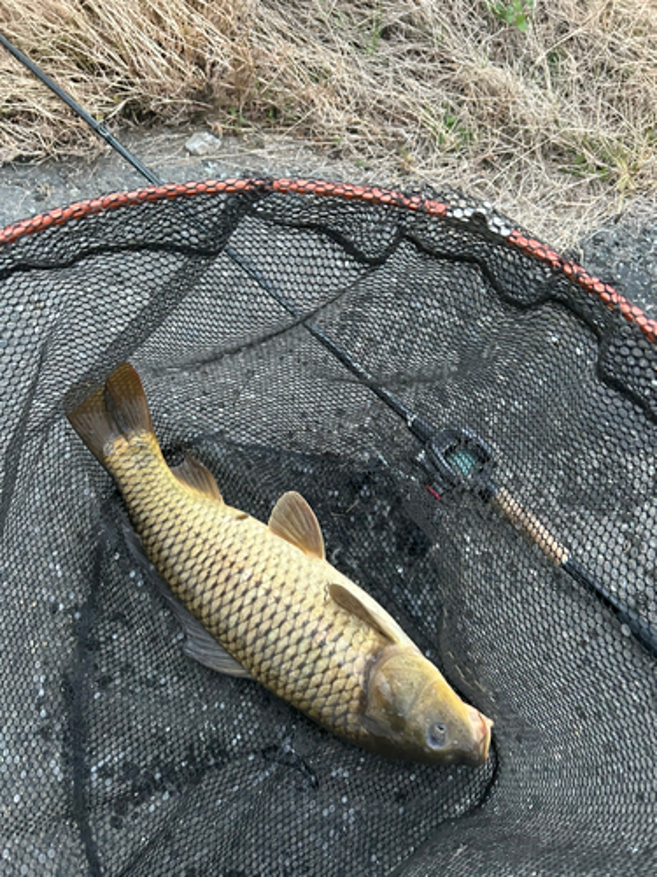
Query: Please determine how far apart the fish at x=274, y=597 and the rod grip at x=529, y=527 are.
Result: 26.9 centimetres.
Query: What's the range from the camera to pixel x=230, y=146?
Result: 151.8 centimetres.
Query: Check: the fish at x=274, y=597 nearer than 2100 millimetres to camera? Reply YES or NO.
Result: YES.
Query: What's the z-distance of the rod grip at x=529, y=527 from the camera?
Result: 113.8 centimetres.
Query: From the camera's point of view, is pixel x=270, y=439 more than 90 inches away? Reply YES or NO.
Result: NO.
